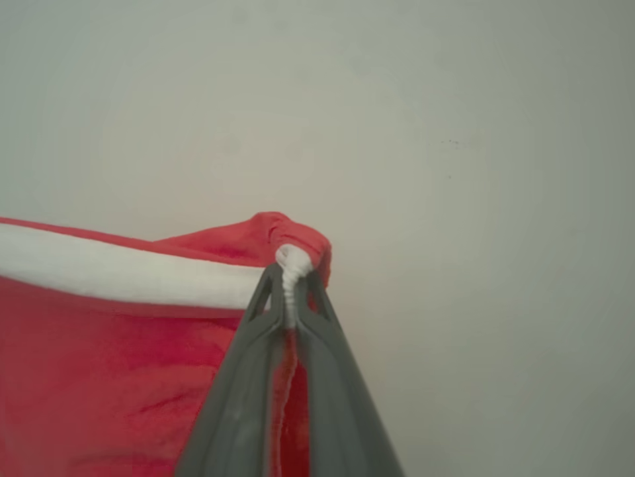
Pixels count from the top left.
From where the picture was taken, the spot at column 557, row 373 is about 256 mm away.
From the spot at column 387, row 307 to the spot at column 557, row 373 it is 144 mm.
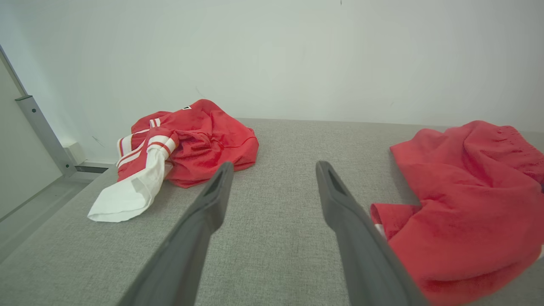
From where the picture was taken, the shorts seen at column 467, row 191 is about 192 mm away.
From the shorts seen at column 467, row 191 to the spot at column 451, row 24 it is 556 mm.
